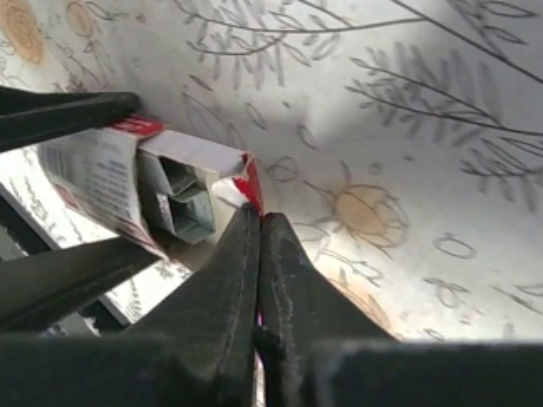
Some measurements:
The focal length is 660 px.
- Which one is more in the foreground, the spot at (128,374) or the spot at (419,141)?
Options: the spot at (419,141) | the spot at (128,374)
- the spot at (128,374)
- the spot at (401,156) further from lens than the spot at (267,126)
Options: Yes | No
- No
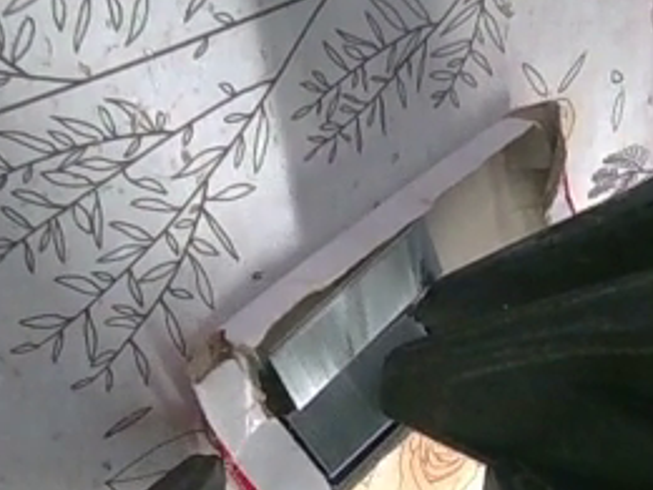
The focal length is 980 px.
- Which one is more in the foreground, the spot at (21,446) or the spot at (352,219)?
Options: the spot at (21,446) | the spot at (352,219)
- the spot at (21,446)
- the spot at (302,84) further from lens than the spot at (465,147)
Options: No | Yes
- No
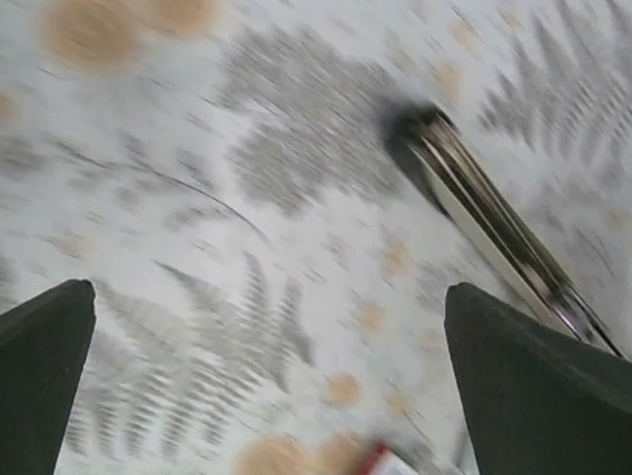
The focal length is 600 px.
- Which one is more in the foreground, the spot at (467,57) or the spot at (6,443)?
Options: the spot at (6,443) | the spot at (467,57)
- the spot at (6,443)
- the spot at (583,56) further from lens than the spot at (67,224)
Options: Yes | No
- Yes
